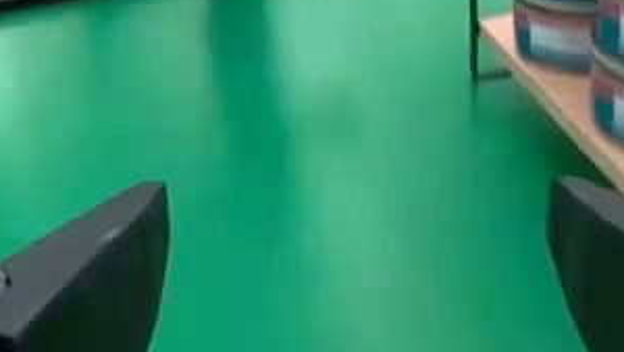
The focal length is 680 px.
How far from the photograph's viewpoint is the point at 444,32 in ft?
1.75

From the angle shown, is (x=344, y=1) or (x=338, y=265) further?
(x=344, y=1)

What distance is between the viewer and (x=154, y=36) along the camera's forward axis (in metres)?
0.59

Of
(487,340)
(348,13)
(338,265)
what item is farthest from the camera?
(348,13)

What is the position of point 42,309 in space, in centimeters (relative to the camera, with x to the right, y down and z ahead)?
(-2.6, 1.3, 6.7)

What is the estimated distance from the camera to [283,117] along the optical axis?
1.508 feet

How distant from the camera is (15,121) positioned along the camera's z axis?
0.50m

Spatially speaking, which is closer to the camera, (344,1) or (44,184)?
(44,184)

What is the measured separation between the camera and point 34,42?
62.0 cm

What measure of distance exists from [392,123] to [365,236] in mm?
105

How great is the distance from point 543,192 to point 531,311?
0.274 feet

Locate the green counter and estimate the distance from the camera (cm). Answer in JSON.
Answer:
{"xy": [254, 76], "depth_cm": 51.1}

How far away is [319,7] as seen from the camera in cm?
60.1

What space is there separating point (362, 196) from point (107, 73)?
0.27 m

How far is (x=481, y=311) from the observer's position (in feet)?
1.03

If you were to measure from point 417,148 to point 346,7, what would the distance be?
0.23 meters

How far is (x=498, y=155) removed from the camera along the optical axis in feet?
1.32

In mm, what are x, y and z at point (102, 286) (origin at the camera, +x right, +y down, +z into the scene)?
(-24, 13, 80)
